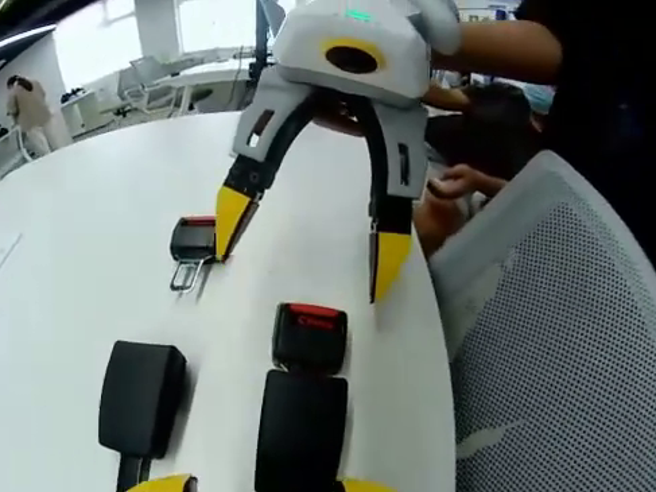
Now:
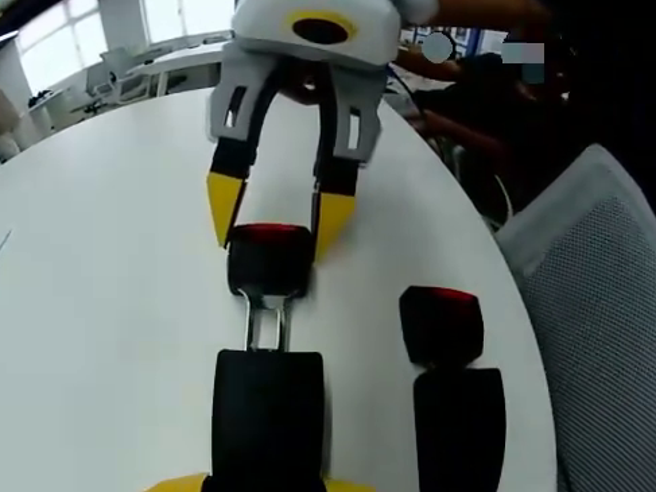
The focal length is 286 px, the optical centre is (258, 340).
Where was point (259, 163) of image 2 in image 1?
hidden
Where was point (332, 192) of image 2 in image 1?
moved
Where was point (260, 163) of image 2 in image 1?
hidden
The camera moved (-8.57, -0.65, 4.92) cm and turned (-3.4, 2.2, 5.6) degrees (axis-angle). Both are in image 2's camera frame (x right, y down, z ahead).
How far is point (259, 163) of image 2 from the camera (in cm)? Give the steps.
In image 1: hidden, so can't triangulate
Depth ≈ 25.0 cm
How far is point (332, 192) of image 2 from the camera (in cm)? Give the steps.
In image 1: it moved, so can't triangulate
Depth ≈ 15.2 cm
